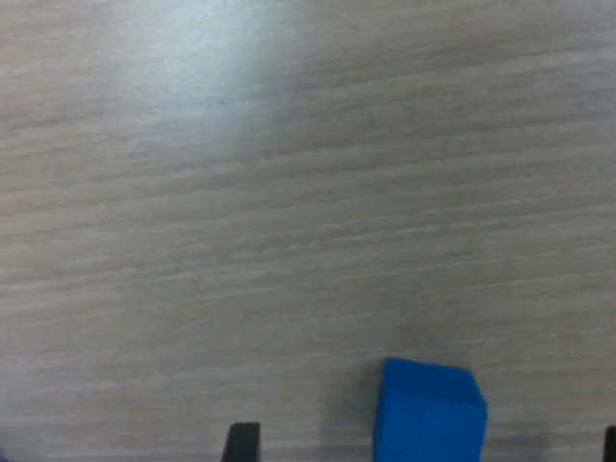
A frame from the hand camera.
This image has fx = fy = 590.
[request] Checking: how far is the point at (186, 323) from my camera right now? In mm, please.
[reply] 178
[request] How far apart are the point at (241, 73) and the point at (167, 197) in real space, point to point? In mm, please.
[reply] 42
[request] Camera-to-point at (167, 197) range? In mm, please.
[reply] 174
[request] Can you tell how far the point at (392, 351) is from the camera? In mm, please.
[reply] 172
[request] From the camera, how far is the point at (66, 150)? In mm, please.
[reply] 175
